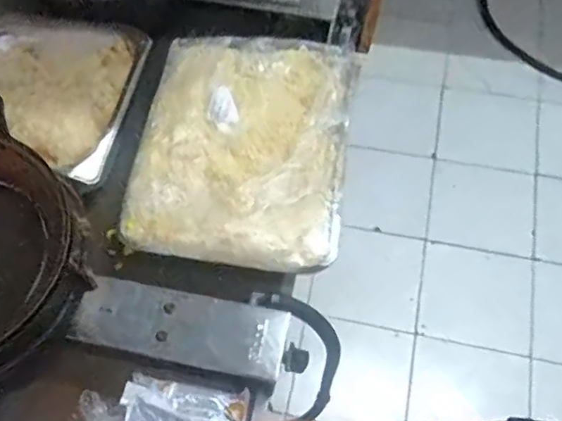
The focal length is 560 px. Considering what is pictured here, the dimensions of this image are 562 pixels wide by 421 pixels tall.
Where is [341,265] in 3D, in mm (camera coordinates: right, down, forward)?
(167, 171, 1651)

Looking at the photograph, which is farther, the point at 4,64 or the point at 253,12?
the point at 253,12

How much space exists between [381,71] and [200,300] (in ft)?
5.029

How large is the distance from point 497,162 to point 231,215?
139.6cm

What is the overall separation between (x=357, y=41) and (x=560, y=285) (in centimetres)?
102.3

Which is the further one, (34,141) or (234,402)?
(34,141)

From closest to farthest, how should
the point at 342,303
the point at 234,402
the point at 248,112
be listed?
the point at 234,402, the point at 248,112, the point at 342,303

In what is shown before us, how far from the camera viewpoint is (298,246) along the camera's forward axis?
2.249 ft

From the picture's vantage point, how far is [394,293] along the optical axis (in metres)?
1.663

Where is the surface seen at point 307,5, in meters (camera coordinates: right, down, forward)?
(0.030, -0.296, 0.908)

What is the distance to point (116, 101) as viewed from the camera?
0.764 meters

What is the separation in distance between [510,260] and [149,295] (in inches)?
53.96

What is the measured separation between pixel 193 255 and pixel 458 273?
4.191ft

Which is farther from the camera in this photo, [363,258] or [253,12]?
[363,258]

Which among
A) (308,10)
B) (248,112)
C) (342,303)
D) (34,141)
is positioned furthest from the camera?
(342,303)

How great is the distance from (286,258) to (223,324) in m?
0.117

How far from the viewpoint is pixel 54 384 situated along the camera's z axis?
60.4 centimetres

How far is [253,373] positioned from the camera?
0.585 metres

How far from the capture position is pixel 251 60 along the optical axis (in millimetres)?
872

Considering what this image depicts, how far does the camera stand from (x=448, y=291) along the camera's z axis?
173.3 centimetres

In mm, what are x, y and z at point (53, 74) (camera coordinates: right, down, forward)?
(-313, -182, 763)

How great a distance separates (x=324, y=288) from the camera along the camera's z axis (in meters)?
1.604

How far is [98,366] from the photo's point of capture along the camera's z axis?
627 millimetres
